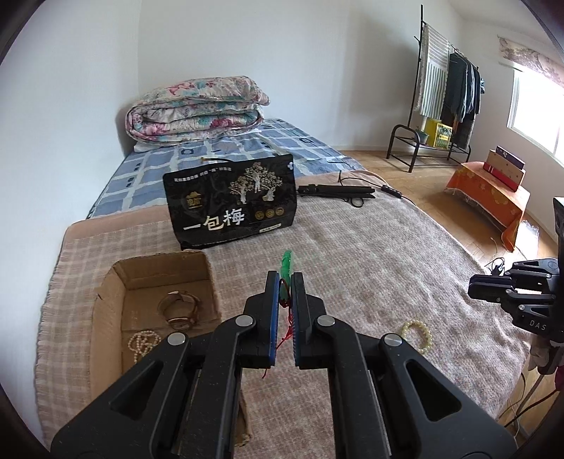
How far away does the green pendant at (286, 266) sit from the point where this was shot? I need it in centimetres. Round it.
12 cm.
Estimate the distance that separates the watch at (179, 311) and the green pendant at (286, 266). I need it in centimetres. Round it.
23 cm.
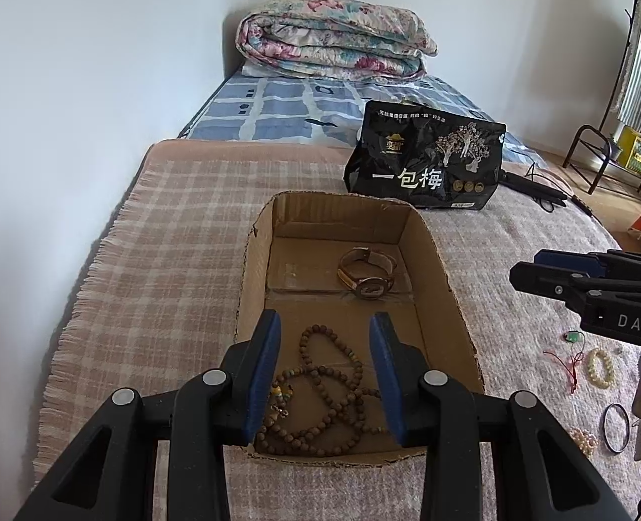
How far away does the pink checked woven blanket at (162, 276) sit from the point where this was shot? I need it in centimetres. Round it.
31 cm.
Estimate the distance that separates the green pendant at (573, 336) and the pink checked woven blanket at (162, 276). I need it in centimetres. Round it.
50 cm.
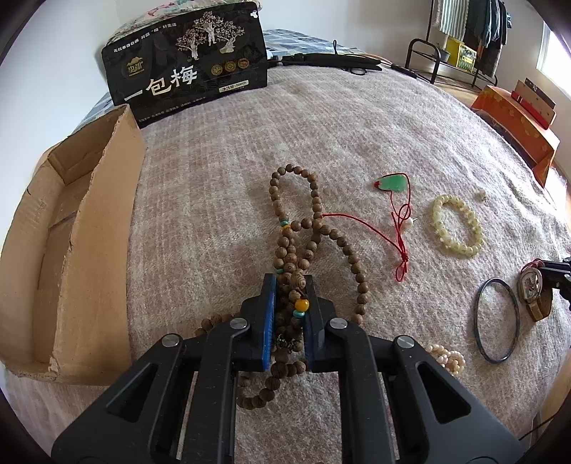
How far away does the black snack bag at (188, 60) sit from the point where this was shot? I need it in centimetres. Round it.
22 cm.
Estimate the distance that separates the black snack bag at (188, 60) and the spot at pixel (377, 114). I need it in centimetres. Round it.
27 cm.
